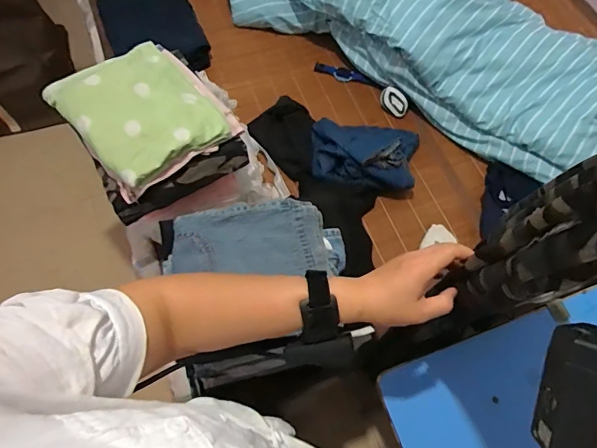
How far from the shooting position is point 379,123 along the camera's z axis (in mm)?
1206

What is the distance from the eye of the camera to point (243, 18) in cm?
133.1

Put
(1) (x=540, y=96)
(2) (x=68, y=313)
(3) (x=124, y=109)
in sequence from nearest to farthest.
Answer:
(2) (x=68, y=313) → (3) (x=124, y=109) → (1) (x=540, y=96)

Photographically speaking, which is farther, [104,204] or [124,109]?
[104,204]

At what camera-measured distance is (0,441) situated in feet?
0.674

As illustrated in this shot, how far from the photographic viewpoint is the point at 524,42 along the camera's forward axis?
41.61 inches

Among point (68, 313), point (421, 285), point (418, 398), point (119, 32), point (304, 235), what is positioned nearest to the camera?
point (68, 313)

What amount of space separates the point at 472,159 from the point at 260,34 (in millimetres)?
745

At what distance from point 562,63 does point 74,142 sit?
1.687m

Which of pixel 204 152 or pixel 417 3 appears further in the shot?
pixel 417 3

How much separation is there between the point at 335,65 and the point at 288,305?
1.025m

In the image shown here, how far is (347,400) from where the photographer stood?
1249mm

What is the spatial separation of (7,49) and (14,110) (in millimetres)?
235

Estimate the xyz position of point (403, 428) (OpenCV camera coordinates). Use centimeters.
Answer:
(13.9, 26.9, 55.0)

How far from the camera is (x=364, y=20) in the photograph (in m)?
1.100

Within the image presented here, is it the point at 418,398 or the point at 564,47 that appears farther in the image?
the point at 564,47

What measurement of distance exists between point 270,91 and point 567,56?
0.812m

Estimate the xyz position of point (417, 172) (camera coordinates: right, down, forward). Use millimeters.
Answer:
(328, -142, 1151)

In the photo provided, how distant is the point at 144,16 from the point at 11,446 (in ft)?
4.203

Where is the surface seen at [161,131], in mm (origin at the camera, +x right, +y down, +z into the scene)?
(-247, -169, 802)

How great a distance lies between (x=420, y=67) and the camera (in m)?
1.053

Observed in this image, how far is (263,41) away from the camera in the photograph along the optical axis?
1.329 metres

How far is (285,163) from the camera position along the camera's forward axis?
3.692 feet
